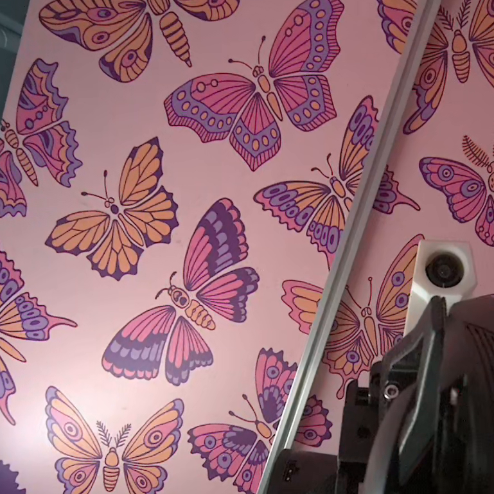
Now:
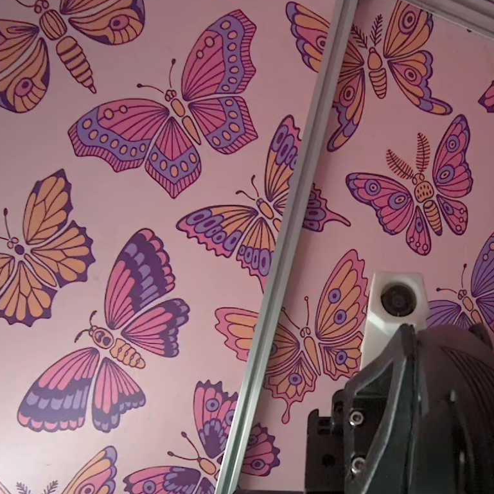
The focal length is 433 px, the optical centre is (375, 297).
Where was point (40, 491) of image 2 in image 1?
[116, 432]
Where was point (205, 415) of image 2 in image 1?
[265, 381]
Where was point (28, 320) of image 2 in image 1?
[117, 275]
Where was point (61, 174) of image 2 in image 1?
[155, 141]
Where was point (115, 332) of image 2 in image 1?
[191, 293]
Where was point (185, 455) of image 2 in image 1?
[245, 416]
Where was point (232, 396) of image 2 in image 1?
[292, 366]
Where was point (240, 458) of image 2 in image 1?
[294, 426]
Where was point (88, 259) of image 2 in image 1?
[172, 222]
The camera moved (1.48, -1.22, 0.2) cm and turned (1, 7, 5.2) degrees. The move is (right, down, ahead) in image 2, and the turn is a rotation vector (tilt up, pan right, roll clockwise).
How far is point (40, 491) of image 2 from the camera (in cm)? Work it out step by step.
Match in image 1: (116, 432)
Lens distortion: small, but non-square pixels can throw off triangulation
Depth ≈ 64.7 cm
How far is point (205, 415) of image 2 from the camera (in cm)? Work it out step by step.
Match in image 1: (265, 381)
Lens distortion: small, but non-square pixels can throw off triangulation
Depth ≈ 67.1 cm
